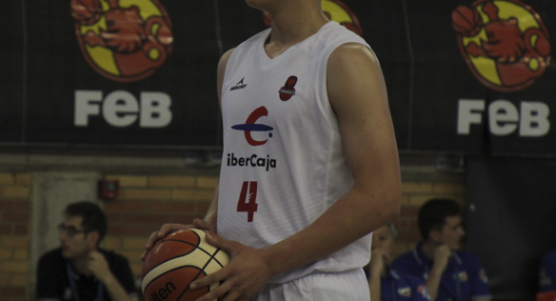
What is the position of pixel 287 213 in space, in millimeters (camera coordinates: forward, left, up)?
(6350, -23, -161)

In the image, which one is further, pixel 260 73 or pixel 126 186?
pixel 126 186

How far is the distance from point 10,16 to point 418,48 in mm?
2945

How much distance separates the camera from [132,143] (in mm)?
17122

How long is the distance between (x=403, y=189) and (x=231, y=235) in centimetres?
1199

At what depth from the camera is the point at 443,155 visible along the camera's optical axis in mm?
18237

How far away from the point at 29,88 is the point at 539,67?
3806mm

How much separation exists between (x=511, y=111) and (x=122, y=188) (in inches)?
112

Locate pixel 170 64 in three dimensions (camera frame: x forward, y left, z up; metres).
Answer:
(17.16, 0.74, 0.59)

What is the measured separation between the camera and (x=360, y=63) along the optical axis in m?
6.23

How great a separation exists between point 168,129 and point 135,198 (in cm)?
76

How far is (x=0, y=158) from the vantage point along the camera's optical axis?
17.2 meters

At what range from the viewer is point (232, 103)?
661 centimetres

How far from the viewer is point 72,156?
17.4m

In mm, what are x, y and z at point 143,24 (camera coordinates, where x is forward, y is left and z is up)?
(17249, 933, 874)

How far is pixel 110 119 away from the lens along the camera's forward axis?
56.0 feet

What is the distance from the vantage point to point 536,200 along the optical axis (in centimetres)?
1822

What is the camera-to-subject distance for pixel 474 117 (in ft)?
58.7

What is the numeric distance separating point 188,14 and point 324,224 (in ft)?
37.0

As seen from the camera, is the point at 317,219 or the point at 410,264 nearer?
the point at 317,219
